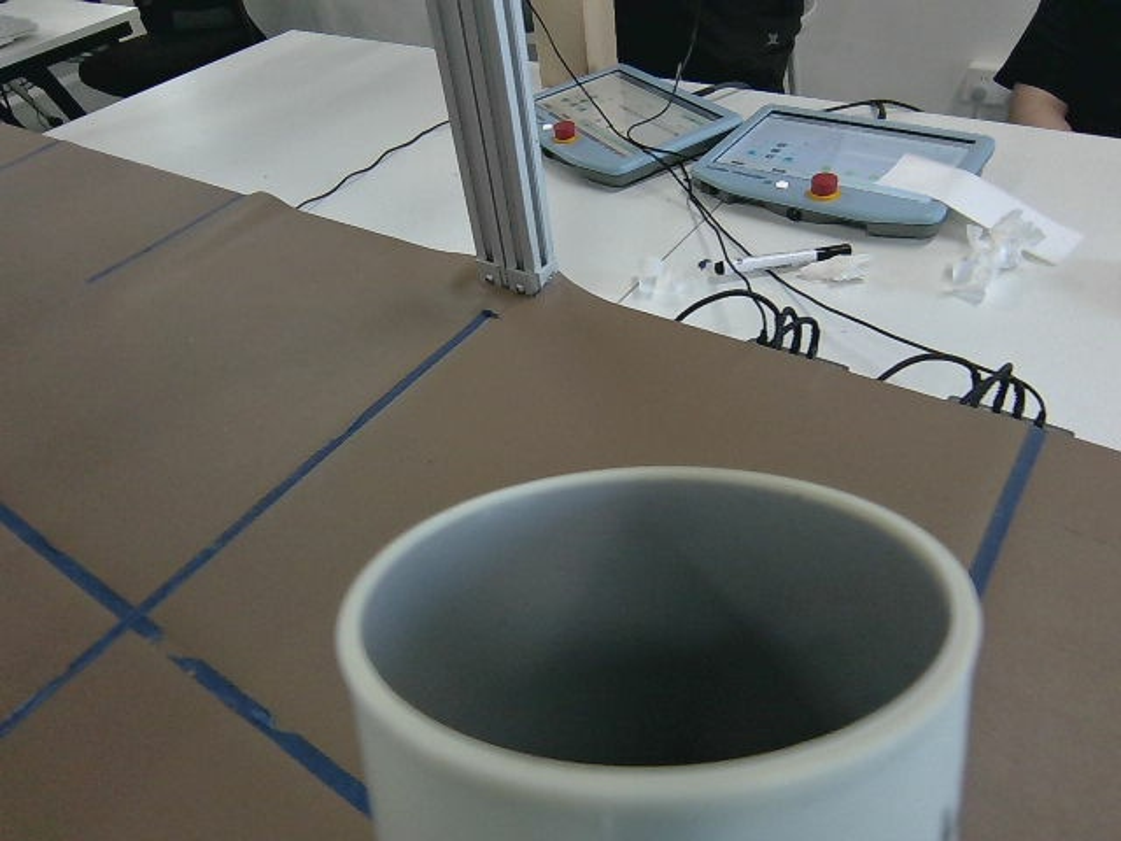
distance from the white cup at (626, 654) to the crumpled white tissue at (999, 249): 801 mm.
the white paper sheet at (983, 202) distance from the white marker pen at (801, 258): 200 mm.
